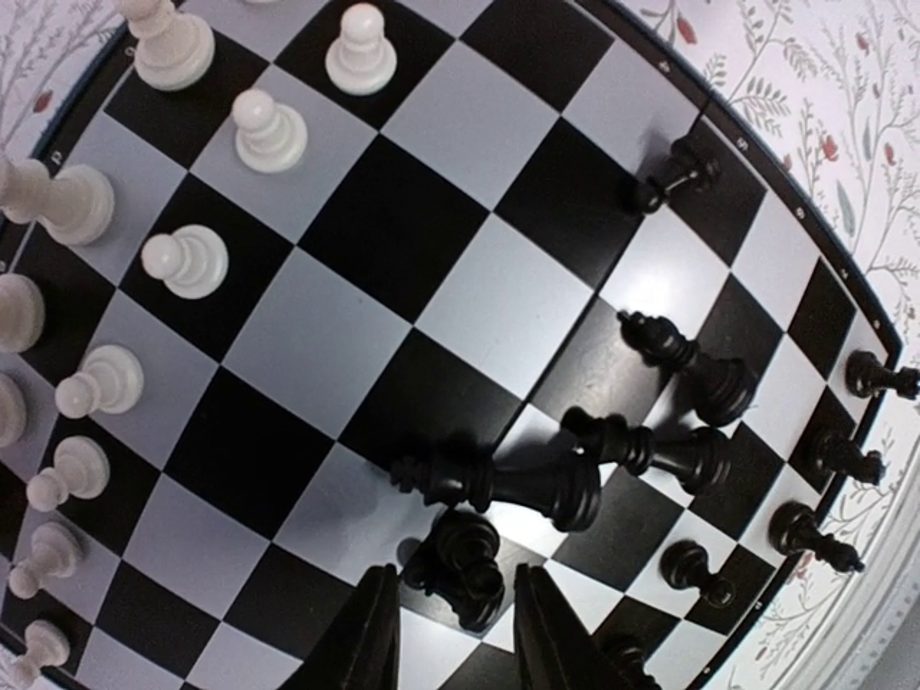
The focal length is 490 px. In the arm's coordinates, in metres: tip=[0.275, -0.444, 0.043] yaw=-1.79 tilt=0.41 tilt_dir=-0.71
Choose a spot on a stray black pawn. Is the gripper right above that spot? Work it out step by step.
Stray black pawn: pixel (794, 532)
Where the gripper would land: (446, 556)
Offset right in the image ≈ 0.119 m
Offset up in the image ≈ -0.018 m, after correcting for the viewing angle (in raw pixels, the point is above the landing spot)
Image right, in the arm's axes = (cos(yaw), sin(yaw)) = (cos(-1.79), sin(-1.79)) = (-0.217, -0.976)
Image up, in the arm's axes = (-sin(yaw), cos(yaw)) = (0.976, -0.217)
Move = offset right × image right + offset up × image up = 0.119 × (-0.217, -0.976) + (-0.018) × (0.976, -0.217) = (-0.043, -0.112) m
New position = tip + move = (0.275, -0.444) + (-0.043, -0.112) = (0.232, -0.556) m
Distance to move = √((-0.043)² + (-0.112)²) = 0.120 m
Lined up (within 0.02 m)? 0.120 ≥ 0.02, so no
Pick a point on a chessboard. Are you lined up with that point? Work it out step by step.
Chessboard: pixel (429, 283)
Where the gripper would land: (446, 556)
Offset right in the image ≈ -0.002 m
Offset up in the image ≈ 0.063 m
Image right, in the arm's axes = (cos(yaw), sin(yaw)) = (cos(-1.79), sin(-1.79)) = (-0.217, -0.976)
Image up, in the arm's axes = (-sin(yaw), cos(yaw)) = (0.976, -0.217)
Move = offset right × image right + offset up × image up = -0.002 × (-0.217, -0.976) + 0.063 × (0.976, -0.217) = (0.062, -0.012) m
New position = tip + move = (0.275, -0.444) + (0.062, -0.012) = (0.337, -0.456) m
Distance to move = √(0.062² + (-0.012)²) = 0.063 m
Lined up (within 0.02 m)? 0.063 ≥ 0.02, so no
